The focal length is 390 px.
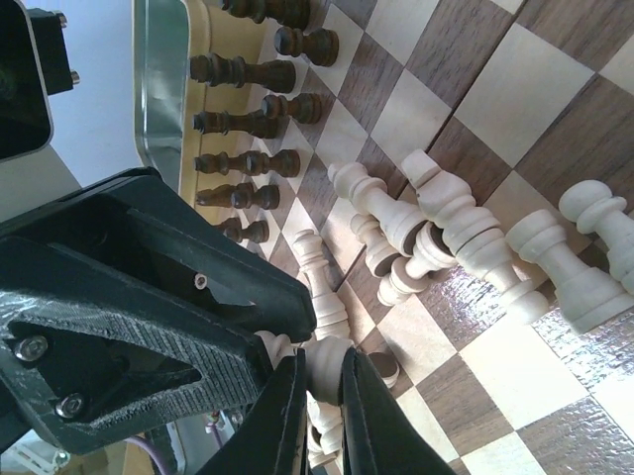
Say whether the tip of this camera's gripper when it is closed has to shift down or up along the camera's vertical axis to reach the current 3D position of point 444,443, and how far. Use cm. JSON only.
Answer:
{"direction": "down", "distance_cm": 4.8}

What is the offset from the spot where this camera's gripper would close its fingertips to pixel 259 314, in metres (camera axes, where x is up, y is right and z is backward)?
(0.012, -0.018, -0.012)

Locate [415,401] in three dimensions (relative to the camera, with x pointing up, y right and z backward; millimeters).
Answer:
(-68, 43, -162)

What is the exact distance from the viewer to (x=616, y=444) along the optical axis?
0.102 metres

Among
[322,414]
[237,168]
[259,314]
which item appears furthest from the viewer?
[237,168]

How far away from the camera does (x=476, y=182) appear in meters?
0.125

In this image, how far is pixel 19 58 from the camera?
0.101 m

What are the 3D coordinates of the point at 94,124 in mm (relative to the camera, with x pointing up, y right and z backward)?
(165, -314, -552)

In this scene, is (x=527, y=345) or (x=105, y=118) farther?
(x=105, y=118)

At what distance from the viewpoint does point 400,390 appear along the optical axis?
0.554 feet

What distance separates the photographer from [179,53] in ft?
1.318

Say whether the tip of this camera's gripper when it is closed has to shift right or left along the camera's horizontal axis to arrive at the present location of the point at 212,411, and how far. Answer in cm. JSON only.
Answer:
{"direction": "left", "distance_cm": 2.7}

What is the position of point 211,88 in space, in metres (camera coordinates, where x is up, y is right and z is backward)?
(0.103, -0.069, -0.263)

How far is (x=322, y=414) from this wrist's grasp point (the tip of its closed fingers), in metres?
0.120

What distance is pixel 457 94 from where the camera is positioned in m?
0.127

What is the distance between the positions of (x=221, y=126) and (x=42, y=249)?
0.442 ft

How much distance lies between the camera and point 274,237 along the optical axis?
24.8 centimetres

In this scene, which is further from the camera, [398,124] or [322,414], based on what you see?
[322,414]

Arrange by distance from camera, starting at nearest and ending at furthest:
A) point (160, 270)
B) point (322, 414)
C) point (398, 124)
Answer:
point (160, 270), point (398, 124), point (322, 414)

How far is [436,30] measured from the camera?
130 millimetres

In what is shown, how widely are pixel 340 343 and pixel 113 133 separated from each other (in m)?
0.594

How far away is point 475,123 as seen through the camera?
0.402ft

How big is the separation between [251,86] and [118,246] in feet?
0.528

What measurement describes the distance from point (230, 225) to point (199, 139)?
0.066 metres

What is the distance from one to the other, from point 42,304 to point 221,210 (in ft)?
0.757

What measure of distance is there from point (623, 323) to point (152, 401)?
0.396 ft
